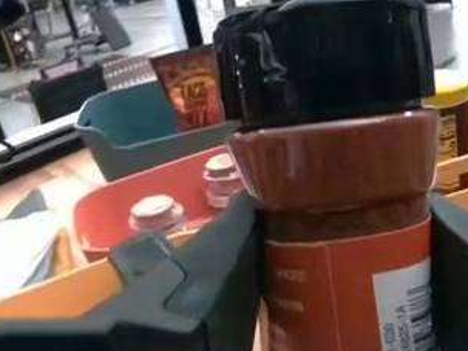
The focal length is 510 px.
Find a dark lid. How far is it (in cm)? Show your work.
Position in the image: (323, 57)
Edge pixels: (220, 70), (429, 44)
Size in pixels = √((429 - 220)² + (70 - 44)²) = 211 px
Real size ≈ 3.8 cm
Depth = focal length × real size / size in pixels = 510 × 3.8 / 211 = 9.2 cm
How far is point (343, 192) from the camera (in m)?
0.084
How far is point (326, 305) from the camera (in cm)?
8.6
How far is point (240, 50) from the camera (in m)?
0.089
